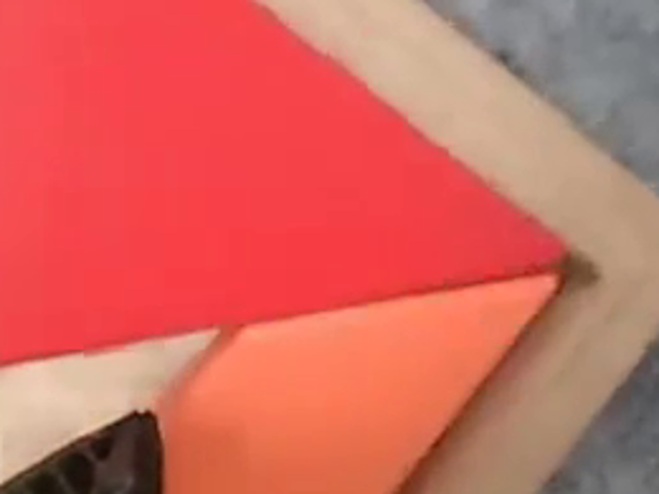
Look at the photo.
> For this image, determine the depth of pixel column 51, row 371. Measure in inches. No need to be exact. Tell me briefly.
About 5 inches from the camera.
> Taking depth into account, what's the distance between pixel column 158, row 92 and pixel column 571, row 198? Measure in inches. No need to be exact. Tell me briefly.
Somewhere around 2 inches.
> Camera distance of pixel column 373, row 297? Measure in inches. No need to be exact. Tell me briefly.
Pixel column 373, row 297 sits about 5 inches away.
> What's the z-distance of pixel column 371, row 325 from the camera? Measure in inches. No need to be exact. Tell me briefly.
5 inches from the camera.
> What distance is pixel column 148, row 135 from the camera at? Measure in inches. No need to be exact. Tell me briefly.
It's about 4 inches away.
> Does pixel column 158, row 92 lie beyond 6 inches of the camera? Reply YES or NO.
NO
> Estimate the camera's range to pixel column 571, row 198. Measure in inches. No need to be exact. Tell me briefly.
I'd estimate 5 inches.
> Pixel column 586, row 371 — depth? Measure in inches. No need to be exact. Tell me briefly.
Estimated at 5 inches.
